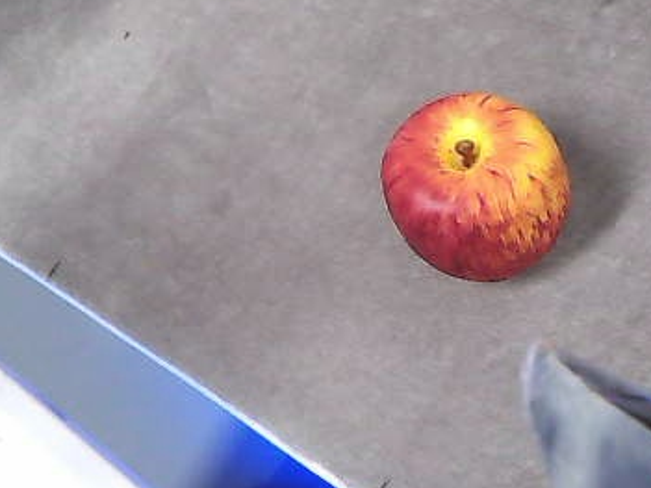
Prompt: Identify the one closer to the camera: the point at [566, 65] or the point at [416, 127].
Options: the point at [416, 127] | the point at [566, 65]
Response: the point at [416, 127]

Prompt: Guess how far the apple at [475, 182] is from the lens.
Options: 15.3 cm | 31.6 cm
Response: 31.6 cm

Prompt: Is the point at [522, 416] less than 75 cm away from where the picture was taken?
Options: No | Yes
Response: Yes

